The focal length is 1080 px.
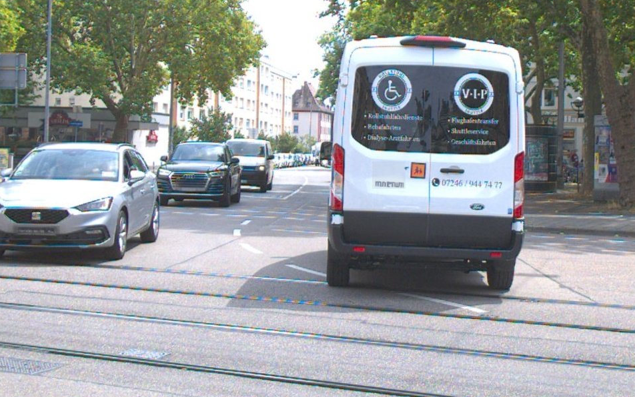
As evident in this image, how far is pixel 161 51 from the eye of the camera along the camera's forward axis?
79.1 m

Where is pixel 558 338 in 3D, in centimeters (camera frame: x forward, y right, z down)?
(846, 190, 105)

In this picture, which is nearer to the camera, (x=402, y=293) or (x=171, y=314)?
(x=171, y=314)

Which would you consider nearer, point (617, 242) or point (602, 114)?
point (617, 242)

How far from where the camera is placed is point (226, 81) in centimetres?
6912

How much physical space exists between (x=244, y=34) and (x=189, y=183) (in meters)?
42.3

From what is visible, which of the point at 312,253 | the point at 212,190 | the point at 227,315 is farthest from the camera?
the point at 212,190

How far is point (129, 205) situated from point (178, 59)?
5229 centimetres

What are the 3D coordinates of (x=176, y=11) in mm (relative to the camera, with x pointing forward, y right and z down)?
(65687, -8599, -10865)

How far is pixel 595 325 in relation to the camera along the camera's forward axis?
9.30m

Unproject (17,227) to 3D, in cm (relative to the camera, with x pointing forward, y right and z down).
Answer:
(1353, -370, 34)

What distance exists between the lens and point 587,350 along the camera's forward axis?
7957mm

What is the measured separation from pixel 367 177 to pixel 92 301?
2844mm

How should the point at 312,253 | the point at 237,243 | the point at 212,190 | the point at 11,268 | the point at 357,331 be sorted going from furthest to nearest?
the point at 212,190, the point at 237,243, the point at 312,253, the point at 11,268, the point at 357,331

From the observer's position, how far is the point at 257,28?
248 ft

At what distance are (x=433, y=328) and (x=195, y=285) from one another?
3440mm

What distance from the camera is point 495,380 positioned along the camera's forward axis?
6.96 meters

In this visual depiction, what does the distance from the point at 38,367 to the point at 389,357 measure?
238 cm

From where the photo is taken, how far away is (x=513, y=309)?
10.1 meters

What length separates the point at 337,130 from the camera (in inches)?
405

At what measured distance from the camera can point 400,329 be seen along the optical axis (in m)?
8.90

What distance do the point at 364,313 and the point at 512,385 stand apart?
3.01 m

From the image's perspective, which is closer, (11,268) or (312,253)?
(11,268)
